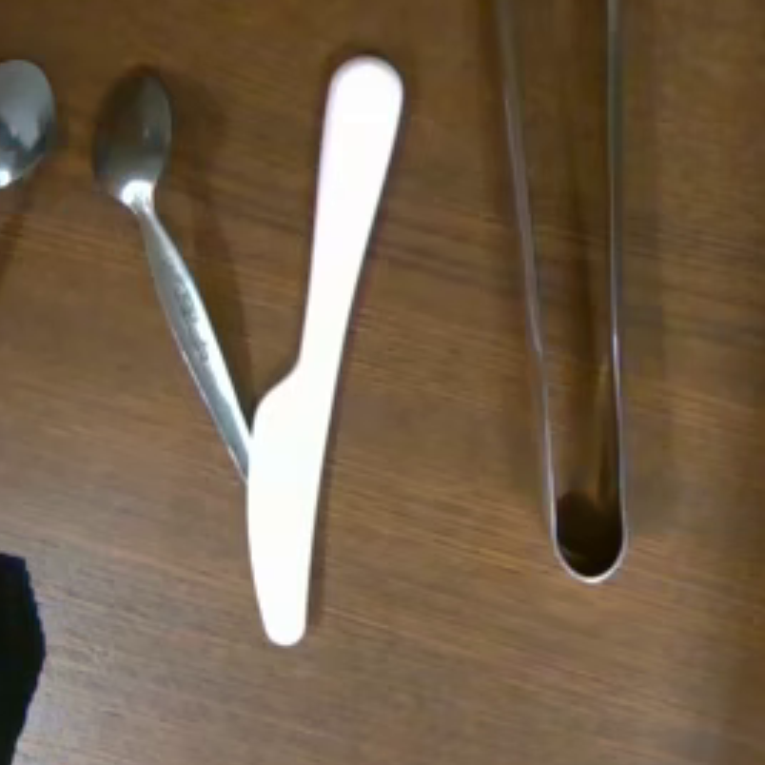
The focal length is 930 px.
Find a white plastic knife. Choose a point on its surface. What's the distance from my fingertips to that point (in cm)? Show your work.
Where the fingertips would meet: pixel (472, 602), depth ≈ 9.5 cm
White plastic knife: pixel (292, 418), depth ≈ 27.7 cm
Ahead = object depth - fingertip depth = 27.7 - 9.5 = 18.2 cm
Right of the fingertips ≈ -5.6 cm
Down from the fingertips ≈ 0.9 cm
Straight-line distance = sqrt(ahead^2 + right^2 + down^2) = sqrt(18.2^2 + (-5.6)^2 + 0.9^2) = 19.1 cm
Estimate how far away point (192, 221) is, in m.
0.28
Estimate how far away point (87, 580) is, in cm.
28.1
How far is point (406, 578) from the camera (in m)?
0.28
